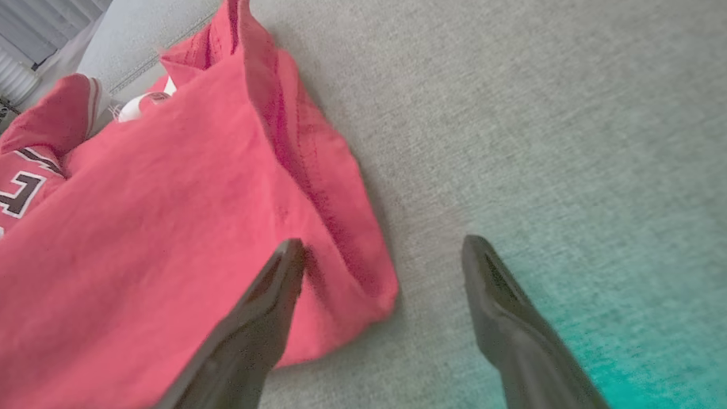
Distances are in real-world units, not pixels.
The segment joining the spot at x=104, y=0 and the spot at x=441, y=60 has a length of 405.4 centimetres.
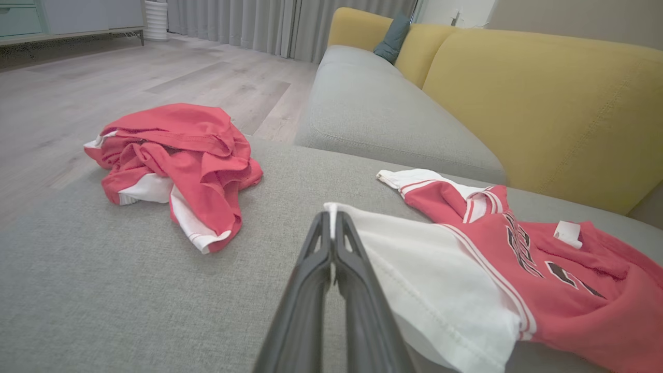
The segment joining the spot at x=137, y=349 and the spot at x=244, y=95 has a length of 182.7 centimetres.
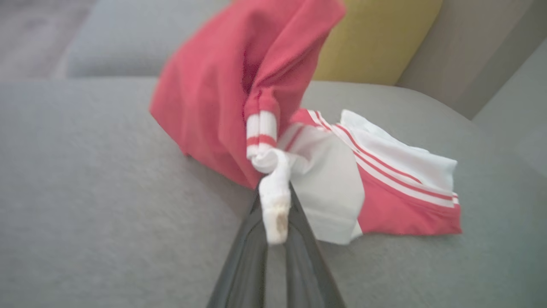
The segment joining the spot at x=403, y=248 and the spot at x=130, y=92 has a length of 33.6 centimetres.
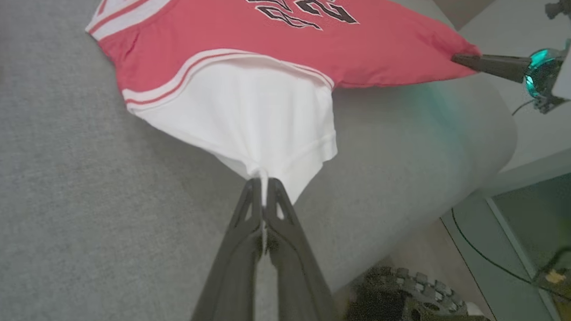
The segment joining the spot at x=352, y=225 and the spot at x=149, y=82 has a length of 20.9 centimetres.
